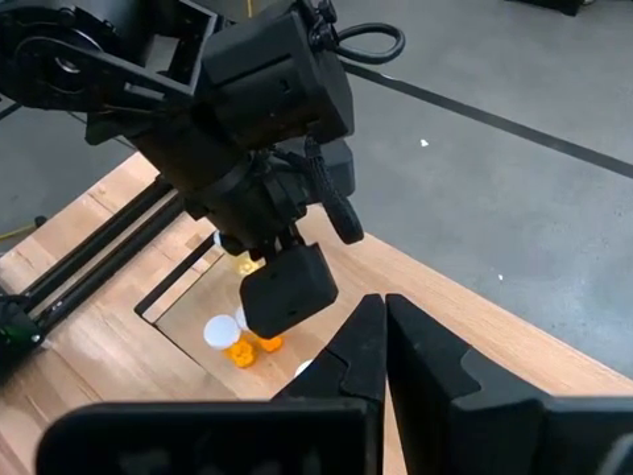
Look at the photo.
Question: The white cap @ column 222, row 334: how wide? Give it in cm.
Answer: 2.6 cm.

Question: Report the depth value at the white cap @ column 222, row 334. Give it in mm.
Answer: 327 mm.

